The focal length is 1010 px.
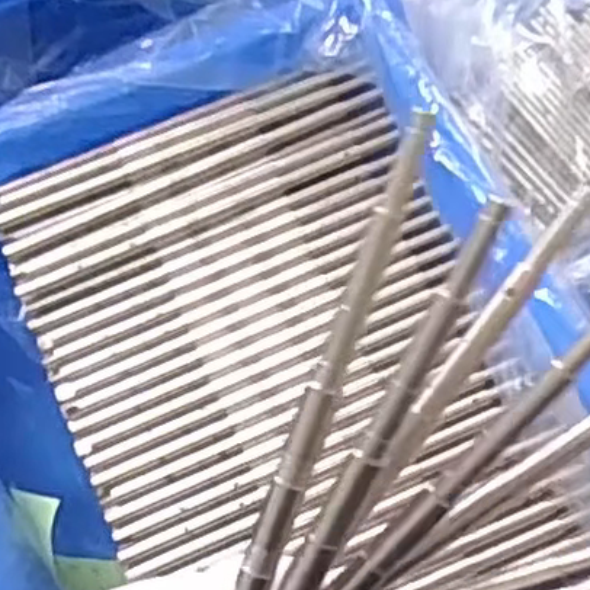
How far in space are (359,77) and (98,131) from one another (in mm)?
141

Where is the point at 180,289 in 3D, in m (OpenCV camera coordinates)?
(-0.058, -0.002, 0.519)

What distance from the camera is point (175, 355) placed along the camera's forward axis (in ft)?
1.68

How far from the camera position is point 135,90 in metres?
0.53

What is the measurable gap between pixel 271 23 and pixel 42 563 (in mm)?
293

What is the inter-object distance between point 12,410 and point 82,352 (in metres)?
0.07

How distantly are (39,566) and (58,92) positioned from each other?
238 mm

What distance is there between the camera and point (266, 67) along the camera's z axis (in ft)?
1.78

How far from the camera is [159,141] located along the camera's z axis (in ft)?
1.79

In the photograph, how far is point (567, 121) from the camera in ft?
2.40

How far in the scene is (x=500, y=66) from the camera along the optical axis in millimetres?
741

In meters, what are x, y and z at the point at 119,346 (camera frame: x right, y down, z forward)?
(-0.088, 0.027, 0.511)

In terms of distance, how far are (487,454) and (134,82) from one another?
350 millimetres

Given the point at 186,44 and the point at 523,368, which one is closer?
the point at 523,368

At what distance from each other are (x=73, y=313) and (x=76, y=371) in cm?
3.1

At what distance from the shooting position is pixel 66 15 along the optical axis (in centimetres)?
71.6

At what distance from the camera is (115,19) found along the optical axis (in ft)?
2.38

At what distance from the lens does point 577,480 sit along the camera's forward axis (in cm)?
44.7

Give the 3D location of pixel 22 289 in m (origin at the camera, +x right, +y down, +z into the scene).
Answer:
(-0.137, -0.002, 0.516)
